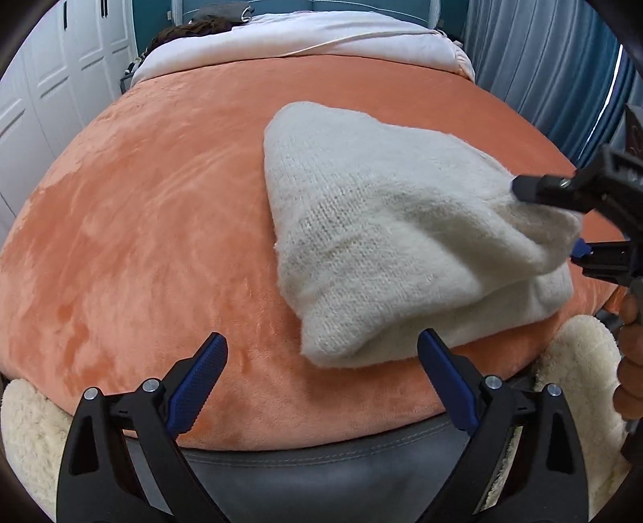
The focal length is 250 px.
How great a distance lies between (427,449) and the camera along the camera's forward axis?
151 mm

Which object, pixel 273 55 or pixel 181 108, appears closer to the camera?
pixel 181 108

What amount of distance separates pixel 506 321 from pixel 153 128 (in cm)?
58.2

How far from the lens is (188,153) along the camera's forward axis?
0.276m

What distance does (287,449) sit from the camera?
0.454ft

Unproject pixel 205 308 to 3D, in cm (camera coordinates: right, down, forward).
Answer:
(-8.1, 3.2, 15.9)

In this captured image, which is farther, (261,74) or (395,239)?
(261,74)

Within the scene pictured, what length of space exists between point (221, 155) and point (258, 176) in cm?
7.8

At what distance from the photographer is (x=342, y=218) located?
0.121 metres

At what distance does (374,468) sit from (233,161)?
13.18 inches

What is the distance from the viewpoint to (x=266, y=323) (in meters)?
0.159

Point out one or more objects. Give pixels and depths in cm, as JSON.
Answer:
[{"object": "fuzzy cream knit garment", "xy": [382, 241], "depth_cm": 11.4}, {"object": "orange blanket", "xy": [160, 225], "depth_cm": 19.8}]

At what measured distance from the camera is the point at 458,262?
4.49 inches

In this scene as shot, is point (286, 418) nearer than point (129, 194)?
Yes

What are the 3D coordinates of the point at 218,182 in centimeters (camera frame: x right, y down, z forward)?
(-10.9, -8.5, 23.7)

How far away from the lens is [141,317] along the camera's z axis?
0.485 ft

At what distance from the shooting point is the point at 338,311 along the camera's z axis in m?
0.115

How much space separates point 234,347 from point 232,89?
1.826ft
